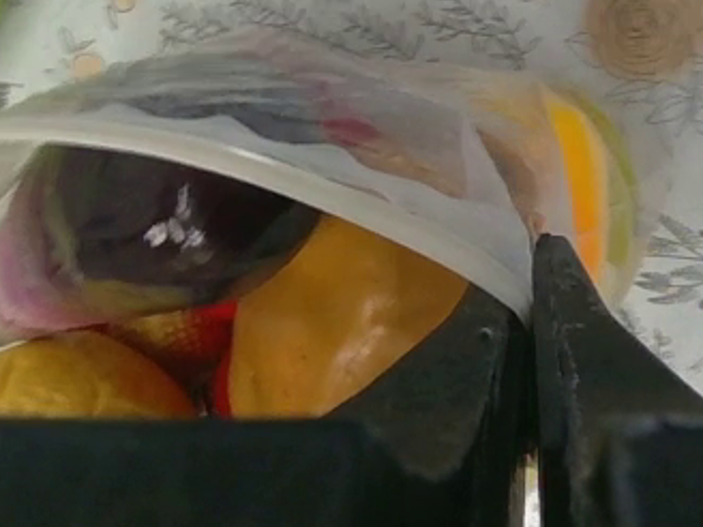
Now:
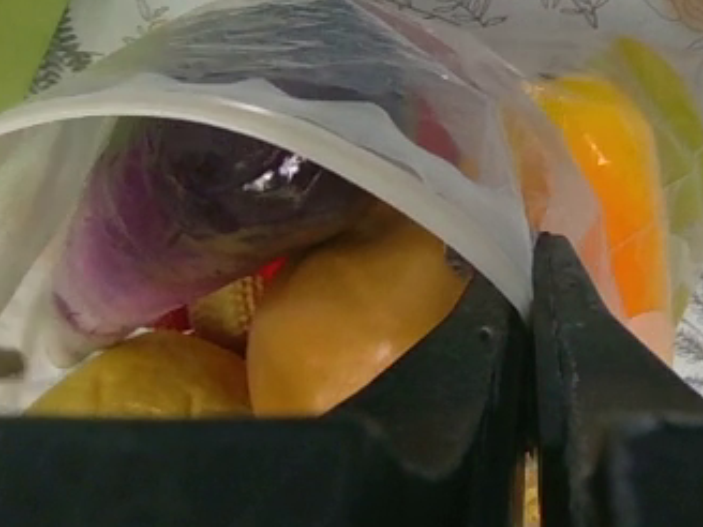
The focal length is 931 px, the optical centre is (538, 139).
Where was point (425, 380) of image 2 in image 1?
on the gripper
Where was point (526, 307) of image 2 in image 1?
on the gripper
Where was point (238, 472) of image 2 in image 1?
on the gripper
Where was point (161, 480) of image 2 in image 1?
on the gripper
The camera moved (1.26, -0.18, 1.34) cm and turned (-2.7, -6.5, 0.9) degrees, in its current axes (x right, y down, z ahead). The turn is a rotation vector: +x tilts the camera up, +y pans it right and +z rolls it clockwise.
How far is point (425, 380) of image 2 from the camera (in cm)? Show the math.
Same point in image 1: it moves with the camera, so can't triangulate
Estimated depth ≈ 8.8 cm
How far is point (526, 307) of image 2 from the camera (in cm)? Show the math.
Same point in image 1: it moves with the camera, so can't triangulate
Estimated depth ≈ 11.6 cm
